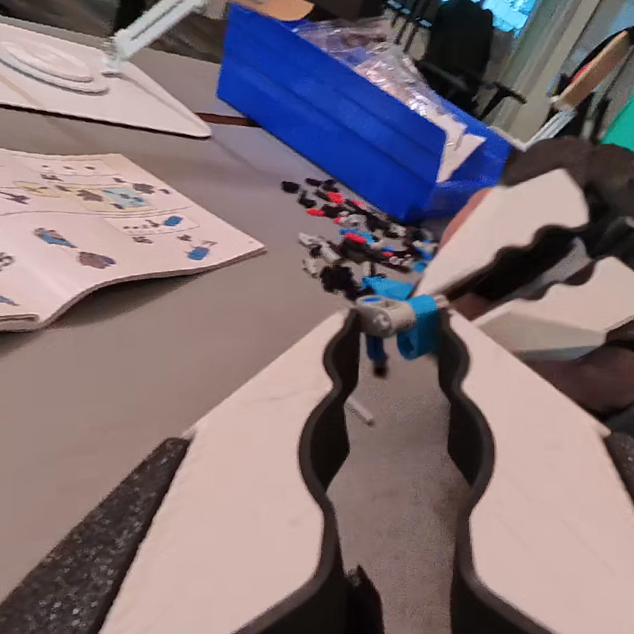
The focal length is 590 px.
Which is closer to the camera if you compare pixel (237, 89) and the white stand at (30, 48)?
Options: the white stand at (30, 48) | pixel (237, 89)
the white stand at (30, 48)
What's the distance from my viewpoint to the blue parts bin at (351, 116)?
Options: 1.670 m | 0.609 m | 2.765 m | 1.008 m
0.609 m
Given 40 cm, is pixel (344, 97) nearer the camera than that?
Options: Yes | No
No
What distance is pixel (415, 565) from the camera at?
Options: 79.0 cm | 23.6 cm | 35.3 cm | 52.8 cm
23.6 cm
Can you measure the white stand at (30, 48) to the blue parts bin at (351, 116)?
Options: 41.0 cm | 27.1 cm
27.1 cm
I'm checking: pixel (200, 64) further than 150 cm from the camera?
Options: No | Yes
No
